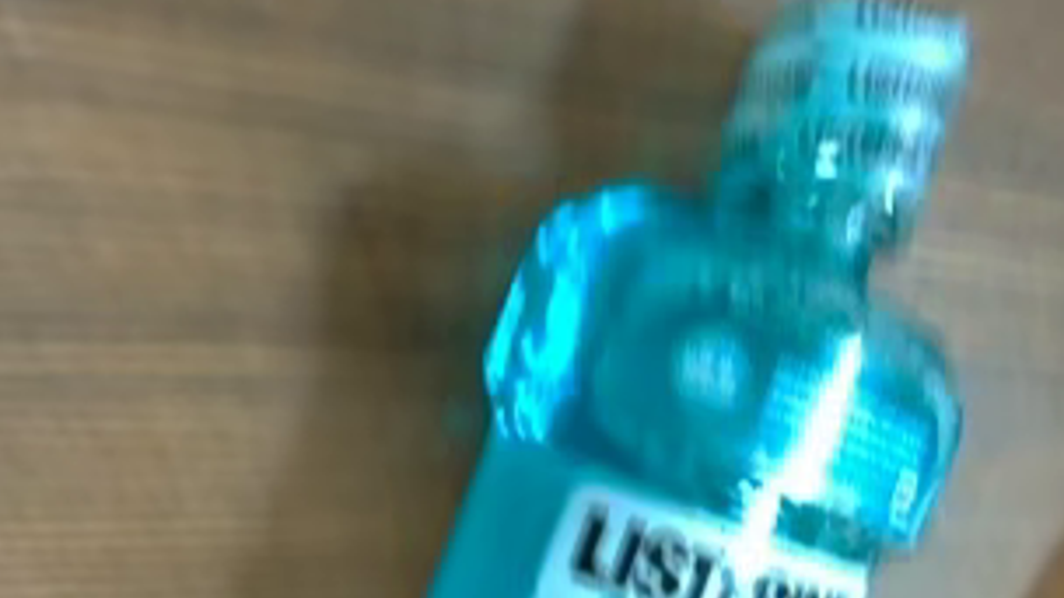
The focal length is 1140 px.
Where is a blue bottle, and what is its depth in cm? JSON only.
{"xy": [719, 452], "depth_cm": 14.1}
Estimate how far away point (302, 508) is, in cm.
16.6
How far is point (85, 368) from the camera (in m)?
0.150
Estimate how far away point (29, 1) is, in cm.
14.1
